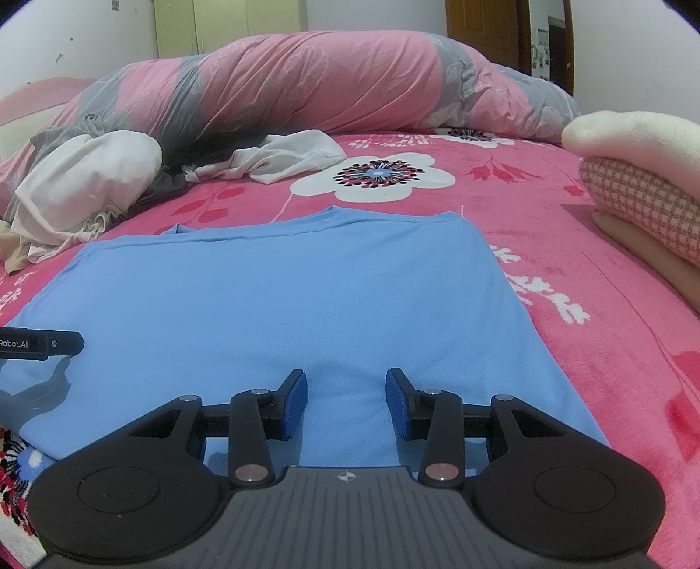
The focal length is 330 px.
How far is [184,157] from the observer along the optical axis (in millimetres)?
521

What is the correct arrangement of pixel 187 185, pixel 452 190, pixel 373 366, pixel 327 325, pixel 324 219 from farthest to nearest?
pixel 187 185
pixel 452 190
pixel 324 219
pixel 327 325
pixel 373 366

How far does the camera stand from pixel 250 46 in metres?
0.546

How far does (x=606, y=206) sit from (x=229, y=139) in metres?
0.612

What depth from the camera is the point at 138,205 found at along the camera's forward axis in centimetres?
47.0

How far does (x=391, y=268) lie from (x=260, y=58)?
0.621m

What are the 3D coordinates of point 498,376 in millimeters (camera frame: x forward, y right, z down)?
(145, 73, 36)

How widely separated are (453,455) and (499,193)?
431 mm

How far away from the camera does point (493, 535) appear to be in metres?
0.039

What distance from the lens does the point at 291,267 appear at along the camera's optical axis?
0.846 feet

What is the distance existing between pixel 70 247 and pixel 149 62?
513 millimetres

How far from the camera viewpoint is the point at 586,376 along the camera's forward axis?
144 mm

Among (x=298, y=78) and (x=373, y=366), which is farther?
(x=298, y=78)

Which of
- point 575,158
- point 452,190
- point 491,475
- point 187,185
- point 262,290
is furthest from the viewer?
point 575,158

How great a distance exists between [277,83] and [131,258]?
1.621 ft

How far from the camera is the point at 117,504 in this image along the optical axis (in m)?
0.039

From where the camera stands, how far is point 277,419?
0.296 ft

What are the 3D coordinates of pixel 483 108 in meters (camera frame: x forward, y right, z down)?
(0.693, 0.353, -0.506)

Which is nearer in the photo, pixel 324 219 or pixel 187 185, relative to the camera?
pixel 324 219

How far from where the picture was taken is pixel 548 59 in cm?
278.5

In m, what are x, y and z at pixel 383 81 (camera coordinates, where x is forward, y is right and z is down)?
(0.596, 0.078, -0.483)

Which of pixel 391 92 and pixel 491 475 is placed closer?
pixel 491 475

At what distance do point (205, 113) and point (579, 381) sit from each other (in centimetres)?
77.4
